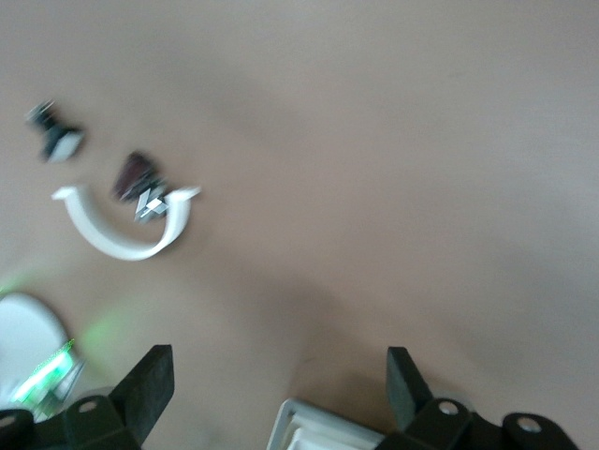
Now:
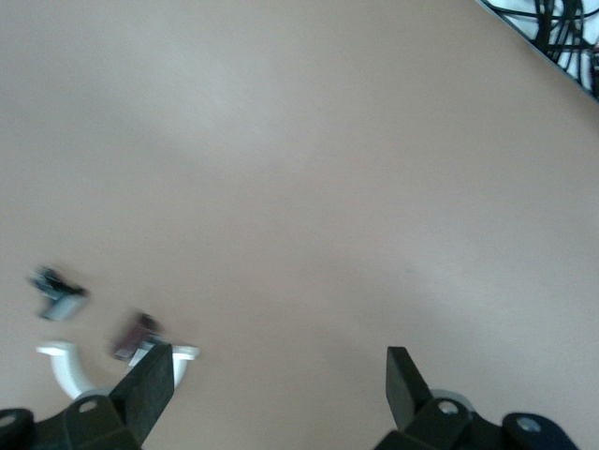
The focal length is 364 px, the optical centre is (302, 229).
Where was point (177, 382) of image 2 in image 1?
[186, 227]
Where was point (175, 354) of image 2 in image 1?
[174, 193]
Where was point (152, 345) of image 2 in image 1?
[151, 184]
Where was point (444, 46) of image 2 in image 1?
out of view
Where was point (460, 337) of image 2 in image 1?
[536, 170]
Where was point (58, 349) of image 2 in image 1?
[68, 192]
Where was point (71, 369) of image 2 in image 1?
[87, 211]
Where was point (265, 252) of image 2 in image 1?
[263, 62]
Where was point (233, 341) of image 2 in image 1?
[237, 180]
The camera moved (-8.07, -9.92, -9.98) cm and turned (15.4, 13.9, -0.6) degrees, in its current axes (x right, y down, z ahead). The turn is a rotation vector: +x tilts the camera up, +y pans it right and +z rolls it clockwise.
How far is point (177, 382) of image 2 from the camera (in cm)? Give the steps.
Same point in image 1: (186, 227)
Lens distortion: small
With the camera's turn undone = (186, 227) rotated by (-15.4, -13.9, 0.6) degrees = (70, 332)
Parallax in x = 70 - 177 = -107 px
Pixels from centre = 70 - 302 = -232 px
Depth = (focal length * move right - pixels from centre * move ahead) / parallax = (364 * (-8.07) - (-232) * (-9.98)) / (-107) = (-2937.48 - 2315.36) / (-107) = -5252.84 / (-107) = 49.1 cm
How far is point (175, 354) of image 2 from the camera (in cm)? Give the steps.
Same point in image 1: (174, 193)
Lens distortion: small
With the camera's turn undone = (174, 193) rotated by (-15.4, -13.9, 0.6) degrees = (61, 292)
Parallax in x = 61 - 175 = -114 px
Pixels from centre = 61 - 302 = -241 px
Depth = (focal length * move right - pixels from centre * move ahead) / parallax = (364 * (-8.07) - (-241) * (-9.98)) / (-114) = (-2937.48 - 2405.18) / (-114) = -5342.66 / (-114) = 46.9 cm
